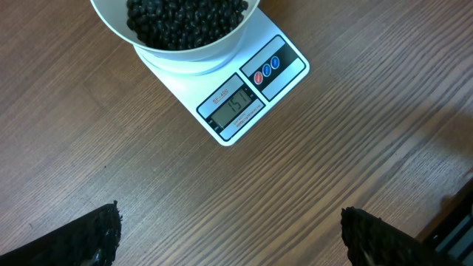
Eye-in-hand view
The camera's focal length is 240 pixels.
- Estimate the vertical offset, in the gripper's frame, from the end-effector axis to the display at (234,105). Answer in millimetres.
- 26 mm down
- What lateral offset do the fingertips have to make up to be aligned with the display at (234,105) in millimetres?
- 4 mm to the left
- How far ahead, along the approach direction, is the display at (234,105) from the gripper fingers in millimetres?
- Approximately 208 mm
